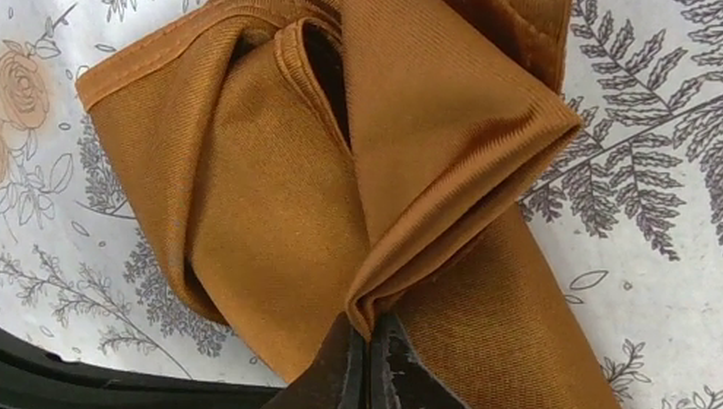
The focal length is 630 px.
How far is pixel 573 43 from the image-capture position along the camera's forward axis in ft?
0.424

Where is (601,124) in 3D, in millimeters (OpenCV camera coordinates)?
(50, -16, 131)

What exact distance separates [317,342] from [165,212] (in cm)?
5.3

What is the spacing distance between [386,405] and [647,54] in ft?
0.279

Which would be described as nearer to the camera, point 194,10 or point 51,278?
point 194,10

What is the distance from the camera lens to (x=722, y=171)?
0.401 ft

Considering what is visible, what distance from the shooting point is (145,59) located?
0.165 meters

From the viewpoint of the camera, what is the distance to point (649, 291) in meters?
0.136

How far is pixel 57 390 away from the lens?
0.488ft

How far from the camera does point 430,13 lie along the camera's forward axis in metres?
0.127

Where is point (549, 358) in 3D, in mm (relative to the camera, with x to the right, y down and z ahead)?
(38, 31, 126)

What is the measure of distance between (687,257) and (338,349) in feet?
0.248

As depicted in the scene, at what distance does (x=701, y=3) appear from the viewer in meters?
0.117

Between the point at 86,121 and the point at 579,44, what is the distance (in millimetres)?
155

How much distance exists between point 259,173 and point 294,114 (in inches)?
0.69

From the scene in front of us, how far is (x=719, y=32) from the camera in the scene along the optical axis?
11.6 cm

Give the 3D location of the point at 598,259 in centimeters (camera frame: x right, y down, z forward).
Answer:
(5.3, 1.2, 13.9)

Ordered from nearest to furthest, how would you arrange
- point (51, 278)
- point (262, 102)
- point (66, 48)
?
point (262, 102) < point (66, 48) < point (51, 278)

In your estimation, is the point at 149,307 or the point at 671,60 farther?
the point at 149,307

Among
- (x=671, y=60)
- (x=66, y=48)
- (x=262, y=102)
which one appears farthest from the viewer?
(x=66, y=48)

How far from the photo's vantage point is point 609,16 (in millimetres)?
125

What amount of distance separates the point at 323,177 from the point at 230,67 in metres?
0.035

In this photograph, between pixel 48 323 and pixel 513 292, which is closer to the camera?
pixel 513 292
